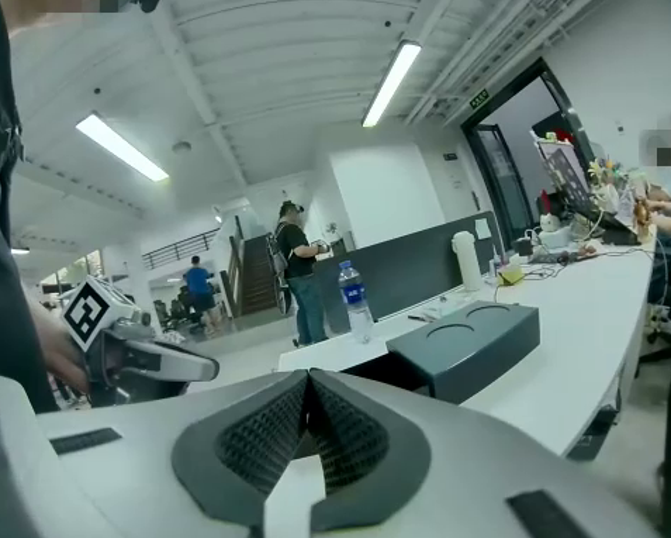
1. Work out which of the lid at pixel 466,345 and the spot at pixel 372,123 is closer to the camera.
1: the spot at pixel 372,123
2: the lid at pixel 466,345
2: the lid at pixel 466,345
2. How far into the scene is the spot at pixel 127,192, counting from the camera?
1: 0.48 m
2: 1.02 m
3: 4.52 m
4: 2.15 m
4: 2.15 m
3. Say the depth of the spot at pixel 460,197.
1: 5.75 m
2: 3.14 m
3: 0.94 m
4: 1.71 m
2: 3.14 m
4. From where the camera is, is the spot at pixel 414,241 the more distant one compared to the spot at pixel 272,186?
1: No
2: Yes
1: No
5. Where along the depth axis is the spot at pixel 397,282, counting from the camera?
1: 0.71 m
2: 1.50 m
1: 0.71 m
